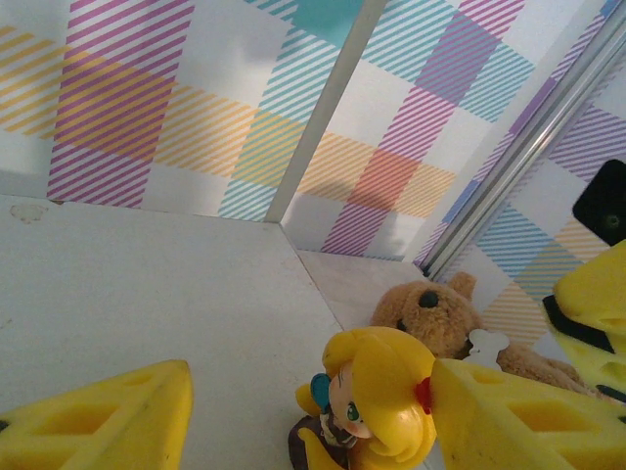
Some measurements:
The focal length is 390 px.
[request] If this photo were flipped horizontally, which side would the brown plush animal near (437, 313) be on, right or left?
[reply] left
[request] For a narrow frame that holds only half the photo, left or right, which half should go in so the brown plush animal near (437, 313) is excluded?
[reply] left
